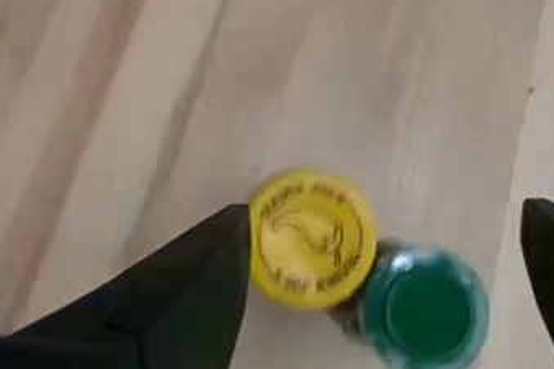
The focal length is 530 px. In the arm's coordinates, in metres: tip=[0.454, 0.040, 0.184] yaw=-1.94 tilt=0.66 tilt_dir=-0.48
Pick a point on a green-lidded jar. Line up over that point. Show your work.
Green-lidded jar: pixel (424, 311)
Spot straight below the gripper: (338, 252)
Error right in the image ≈ 0.029 m
Error up in the image ≈ -0.020 m
Image right, in the arm's axes = (cos(yaw), sin(yaw)) = (cos(-1.94), sin(-1.94)) = (-0.361, -0.933)
Image up, in the arm's axes = (-sin(yaw), cos(yaw)) = (0.933, -0.361)
Move = error right × image right + error up × image up = 0.029 × (-0.361, -0.933) + (-0.020) × (0.933, -0.361) = (-0.029, -0.020) m
Target = tip + move = (0.454, 0.040) + (-0.029, -0.020) = (0.425, 0.020) m
Distance to move = √((-0.029)² + (-0.020)²) = 0.035 m
Already lined up (within 0.02 m)? 0.035 ≥ 0.02, so no
